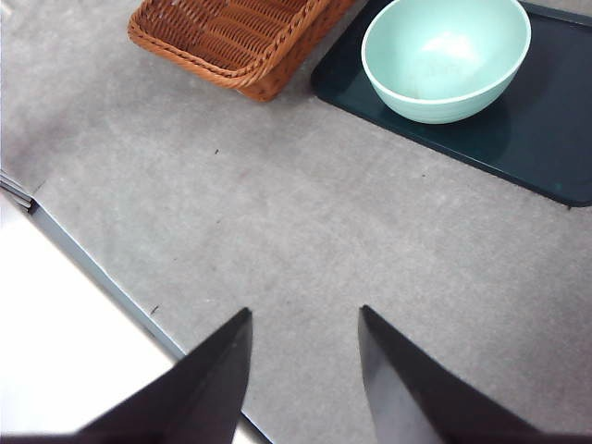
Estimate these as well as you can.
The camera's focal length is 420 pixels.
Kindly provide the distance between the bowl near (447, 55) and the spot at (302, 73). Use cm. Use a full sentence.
A straight line from the bowl near (447, 55) to the spot at (302, 73) would be 13.8 cm long.
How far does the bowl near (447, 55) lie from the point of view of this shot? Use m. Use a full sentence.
The bowl near (447, 55) sits 0.366 m from the camera.
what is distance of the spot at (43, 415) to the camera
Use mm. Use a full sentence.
Seen from the camera, the spot at (43, 415) lies at a depth of 342 mm.
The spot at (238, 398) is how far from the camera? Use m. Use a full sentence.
The spot at (238, 398) appears at a camera distance of 0.104 m.
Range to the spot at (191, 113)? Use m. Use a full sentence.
Along the camera's viewing axis, the spot at (191, 113) is 0.441 m out.
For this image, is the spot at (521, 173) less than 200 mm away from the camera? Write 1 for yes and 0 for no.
0
